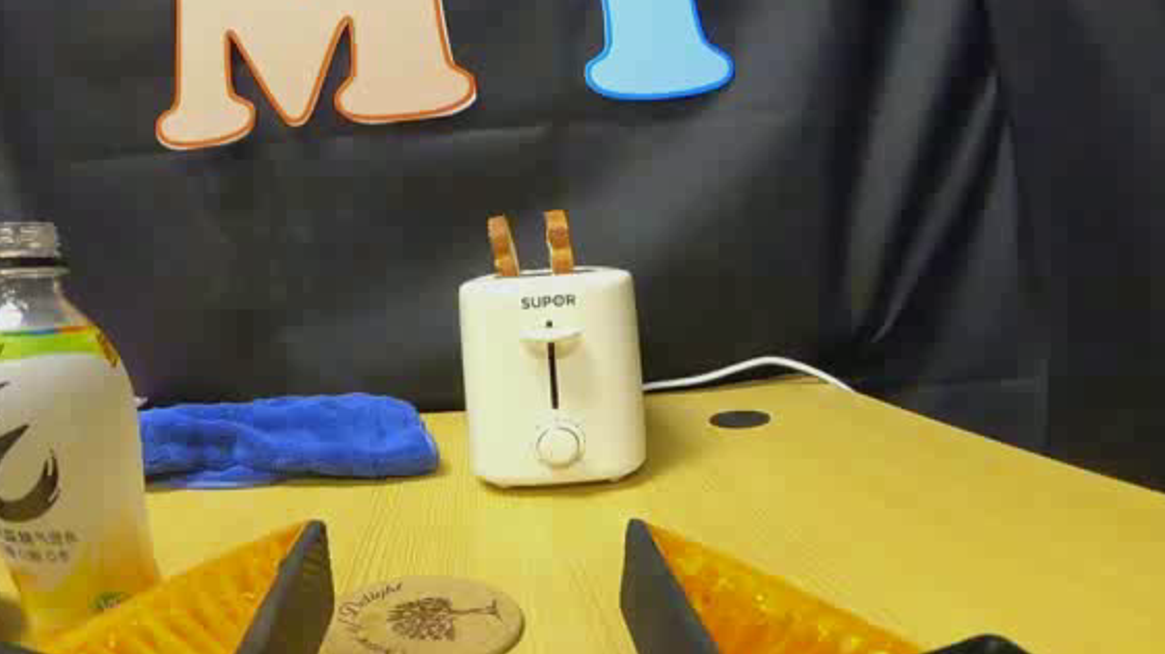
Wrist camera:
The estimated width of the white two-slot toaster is 13.0 cm.
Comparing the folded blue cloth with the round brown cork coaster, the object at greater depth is the folded blue cloth.
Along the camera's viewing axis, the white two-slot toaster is 46.1 cm out.
